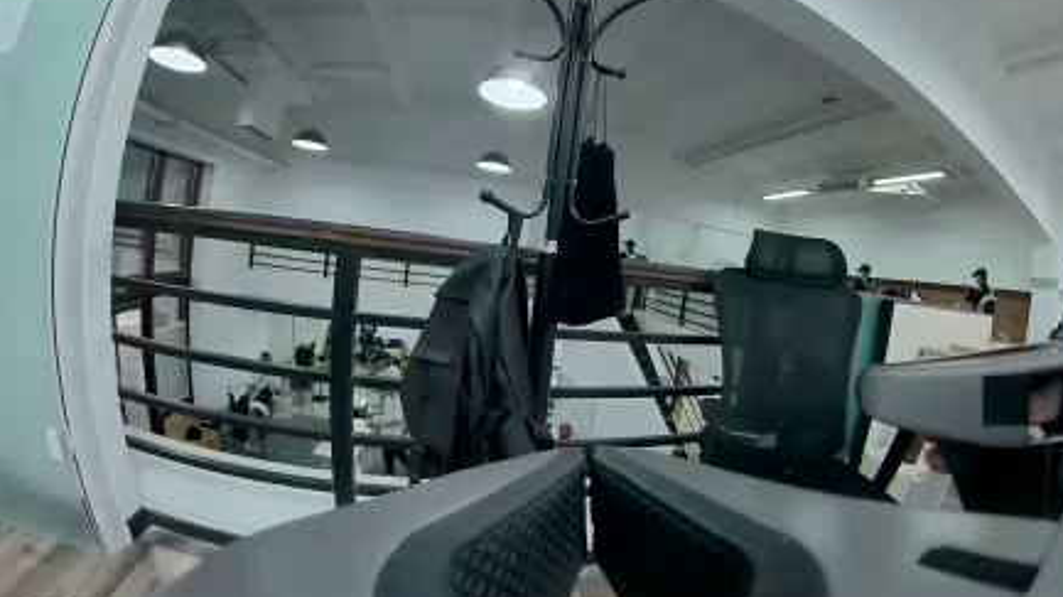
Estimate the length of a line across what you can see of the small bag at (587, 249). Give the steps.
Actual span ≈ 34.0 cm
Opposite edges: (584, 326), (593, 139)
Span in pixels = sqrt((593 - 584)^2 + (326 - 139)^2) = 187 px
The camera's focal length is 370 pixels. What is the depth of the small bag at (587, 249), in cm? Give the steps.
Distance = focal length * actual span / span in pixels = 370 * 34.0 / 187 = 67.3 cm
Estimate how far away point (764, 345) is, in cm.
104.6
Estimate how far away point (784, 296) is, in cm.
108.3
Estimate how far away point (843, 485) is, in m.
0.84
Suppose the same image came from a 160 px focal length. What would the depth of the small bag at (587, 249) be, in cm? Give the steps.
Distance = focal length * actual span / span in pixels = 160 * 34.0 / 187 = 29.1 cm
